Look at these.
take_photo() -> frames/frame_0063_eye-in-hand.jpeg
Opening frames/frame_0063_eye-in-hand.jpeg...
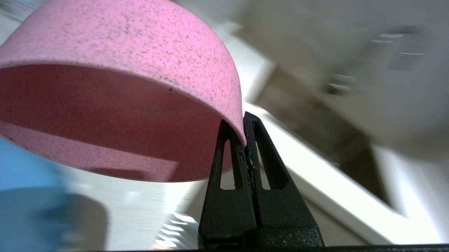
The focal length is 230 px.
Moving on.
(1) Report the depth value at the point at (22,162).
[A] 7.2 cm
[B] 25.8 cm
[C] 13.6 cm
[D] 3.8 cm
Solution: [B]
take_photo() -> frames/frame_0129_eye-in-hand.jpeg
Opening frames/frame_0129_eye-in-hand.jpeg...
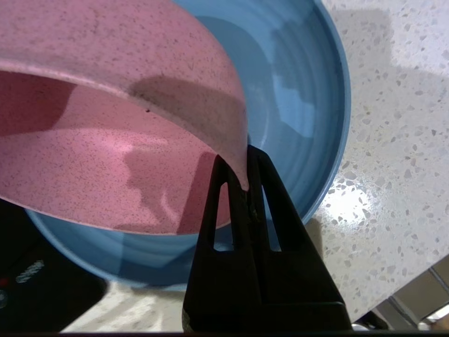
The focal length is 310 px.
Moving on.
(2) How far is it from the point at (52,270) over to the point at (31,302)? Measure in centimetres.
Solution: 2.9 cm.
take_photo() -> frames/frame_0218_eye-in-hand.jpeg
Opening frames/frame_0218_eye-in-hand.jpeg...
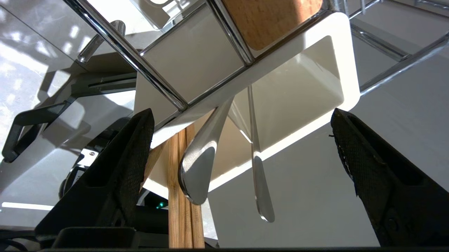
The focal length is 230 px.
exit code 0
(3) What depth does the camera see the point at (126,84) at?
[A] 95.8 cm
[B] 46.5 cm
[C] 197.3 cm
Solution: [B]
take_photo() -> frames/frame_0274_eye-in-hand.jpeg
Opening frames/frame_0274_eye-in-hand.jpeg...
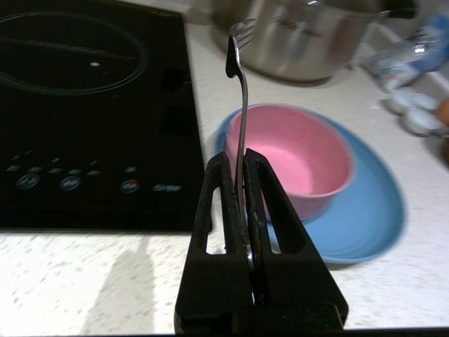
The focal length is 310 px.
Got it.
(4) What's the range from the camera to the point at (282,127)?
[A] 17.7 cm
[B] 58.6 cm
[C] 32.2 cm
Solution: [C]
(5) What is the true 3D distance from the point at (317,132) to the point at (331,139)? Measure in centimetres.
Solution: 1.6 cm.
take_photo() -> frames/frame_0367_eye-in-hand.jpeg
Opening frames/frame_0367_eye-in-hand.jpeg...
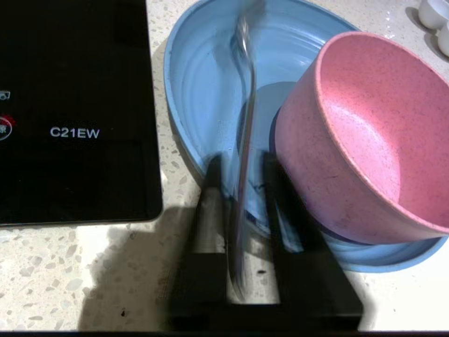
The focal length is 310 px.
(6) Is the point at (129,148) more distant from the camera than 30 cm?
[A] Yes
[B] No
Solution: [B]
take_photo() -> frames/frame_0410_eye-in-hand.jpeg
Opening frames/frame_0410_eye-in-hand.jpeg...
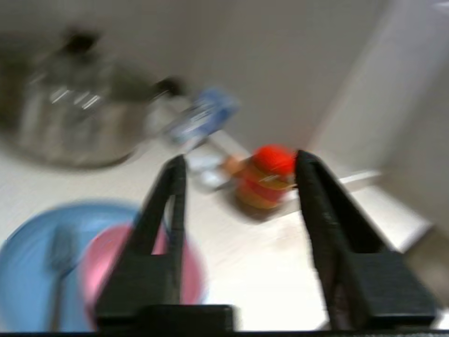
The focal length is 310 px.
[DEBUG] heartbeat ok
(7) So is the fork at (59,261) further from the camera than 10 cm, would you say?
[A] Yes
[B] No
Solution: [A]
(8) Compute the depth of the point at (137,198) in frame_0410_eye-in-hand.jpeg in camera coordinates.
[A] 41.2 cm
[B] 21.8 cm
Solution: [A]
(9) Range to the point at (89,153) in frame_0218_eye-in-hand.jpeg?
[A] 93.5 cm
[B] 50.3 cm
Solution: [B]
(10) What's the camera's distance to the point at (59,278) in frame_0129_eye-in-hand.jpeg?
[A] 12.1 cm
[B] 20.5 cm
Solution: [B]
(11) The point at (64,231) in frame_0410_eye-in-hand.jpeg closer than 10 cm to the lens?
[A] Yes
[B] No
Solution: [B]
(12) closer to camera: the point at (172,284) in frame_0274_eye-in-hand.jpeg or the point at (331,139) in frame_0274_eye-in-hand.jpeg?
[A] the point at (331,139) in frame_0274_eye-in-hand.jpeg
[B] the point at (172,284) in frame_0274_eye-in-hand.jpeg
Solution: [B]
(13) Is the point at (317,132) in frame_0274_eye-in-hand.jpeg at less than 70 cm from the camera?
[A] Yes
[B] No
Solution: [A]
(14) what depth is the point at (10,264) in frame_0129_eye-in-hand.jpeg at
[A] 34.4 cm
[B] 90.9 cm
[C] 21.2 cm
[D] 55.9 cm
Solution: [C]
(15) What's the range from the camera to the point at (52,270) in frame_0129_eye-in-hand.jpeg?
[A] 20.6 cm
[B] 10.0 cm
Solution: [A]
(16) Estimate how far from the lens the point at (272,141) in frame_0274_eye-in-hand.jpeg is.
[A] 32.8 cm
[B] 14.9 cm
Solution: [A]
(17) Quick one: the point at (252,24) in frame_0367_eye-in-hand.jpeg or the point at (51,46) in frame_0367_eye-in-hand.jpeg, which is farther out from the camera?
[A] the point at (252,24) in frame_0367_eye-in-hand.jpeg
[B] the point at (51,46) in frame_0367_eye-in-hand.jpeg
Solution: [A]
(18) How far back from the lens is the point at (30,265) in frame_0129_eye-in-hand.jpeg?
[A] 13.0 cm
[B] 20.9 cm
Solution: [B]
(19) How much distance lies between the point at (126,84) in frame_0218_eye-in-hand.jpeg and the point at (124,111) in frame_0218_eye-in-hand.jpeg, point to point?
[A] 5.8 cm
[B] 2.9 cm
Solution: [A]
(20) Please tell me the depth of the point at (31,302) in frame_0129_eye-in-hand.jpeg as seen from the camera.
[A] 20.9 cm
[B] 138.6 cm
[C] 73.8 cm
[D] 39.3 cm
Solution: [A]
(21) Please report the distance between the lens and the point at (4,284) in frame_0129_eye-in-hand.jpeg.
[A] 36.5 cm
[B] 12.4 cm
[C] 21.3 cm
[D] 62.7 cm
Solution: [C]
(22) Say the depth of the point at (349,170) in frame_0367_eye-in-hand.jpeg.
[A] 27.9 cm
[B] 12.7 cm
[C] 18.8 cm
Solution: [B]
